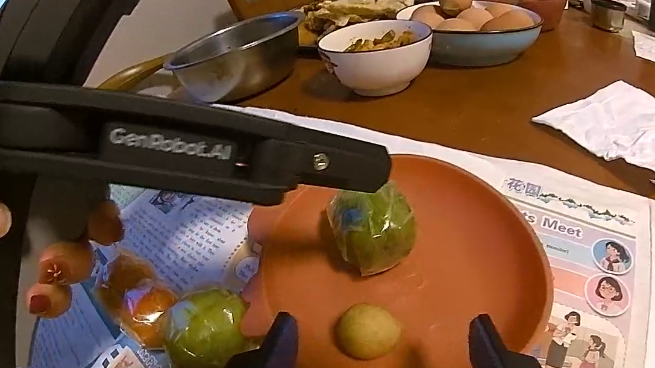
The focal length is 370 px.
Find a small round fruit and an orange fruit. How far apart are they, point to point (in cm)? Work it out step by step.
Small round fruit: at (367, 330), depth ≈ 15.0 cm
Orange fruit: at (146, 306), depth ≈ 15.9 cm
Offset across the image ≈ 11.4 cm
Depth offset = 15.9 - 15.0 = 0.9 cm
Straight-line distance = √(offset across the image² + depth offset²) = √(11.4² + 0.9²) = 11.4 cm
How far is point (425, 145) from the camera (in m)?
0.269
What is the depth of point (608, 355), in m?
0.147
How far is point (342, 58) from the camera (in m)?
0.307
